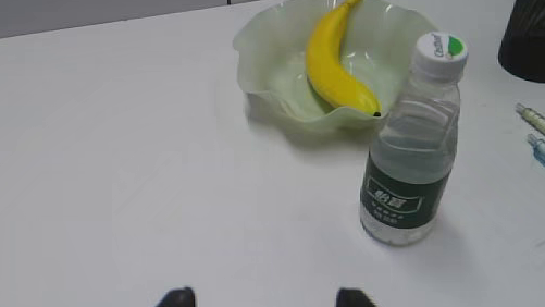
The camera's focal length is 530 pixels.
### For a narrow frame that holds only half the photo, left or right, which half should go in so the bottle seen at (410, 160) is included? Answer in JSON.
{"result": "right"}

### With depth measured from the camera, does `depth(the banana) > depth(the bottle seen at (410, 160))` hold? Answer in JSON.
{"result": "yes"}

### Someone says the bottle seen at (410, 160) is nearer to the camera than the banana. Are they right? Answer in JSON.
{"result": "yes"}

### If the gripper ignored the item closer to the image's bottom edge, which of the banana or the bottle seen at (410, 160) would it pick? Answer in JSON.
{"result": "the banana"}

